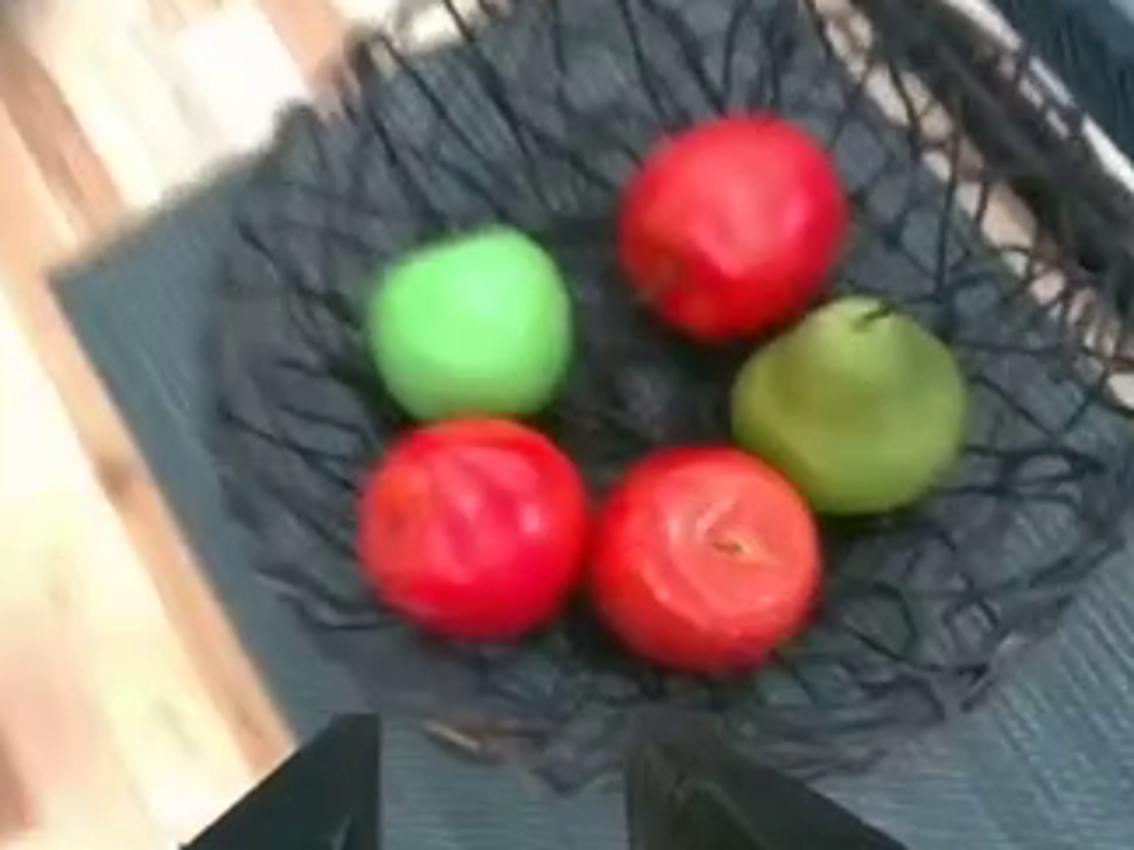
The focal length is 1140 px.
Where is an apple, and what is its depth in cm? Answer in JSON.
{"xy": [474, 299], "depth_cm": 41.7}
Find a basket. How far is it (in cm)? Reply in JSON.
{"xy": [607, 36], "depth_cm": 48.8}
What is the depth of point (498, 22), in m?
0.47
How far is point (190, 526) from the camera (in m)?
0.50
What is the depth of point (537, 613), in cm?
40.7
